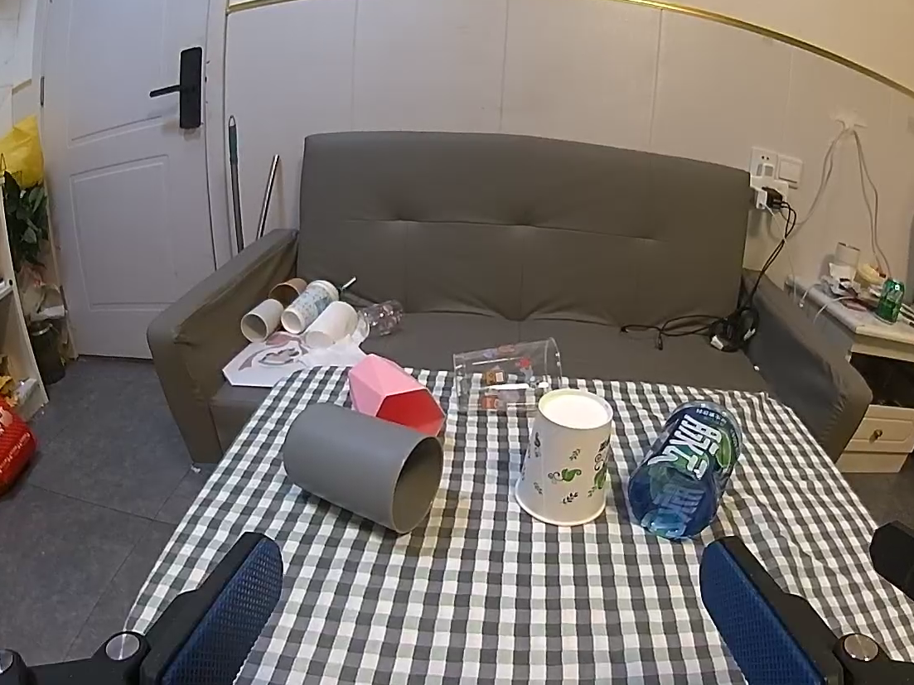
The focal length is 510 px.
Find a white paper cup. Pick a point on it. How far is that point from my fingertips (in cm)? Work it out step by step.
Where the fingertips would meet: pixel (488, 527), depth ≈ 13.1 cm
White paper cup: pixel (567, 459), depth ≈ 34.4 cm
Ahead = object depth - fingertip depth = 34.4 - 13.1 = 21.3 cm
Right of the fingertips ≈ 5.3 cm
Down from the fingertips ≈ 0.9 cm
Total distance = sqrt(ahead^2 + right^2 + down^2) = sqrt(21.3^2 + 5.3^2 + 0.9^2) = 22.0 cm
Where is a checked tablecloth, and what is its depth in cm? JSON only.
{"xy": [509, 620], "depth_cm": 29.0}
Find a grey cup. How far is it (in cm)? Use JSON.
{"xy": [363, 453], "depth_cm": 32.5}
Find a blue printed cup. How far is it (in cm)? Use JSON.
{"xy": [685, 470], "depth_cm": 32.6}
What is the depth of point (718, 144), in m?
1.165
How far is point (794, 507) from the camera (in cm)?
38.6
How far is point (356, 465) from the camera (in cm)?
32.4
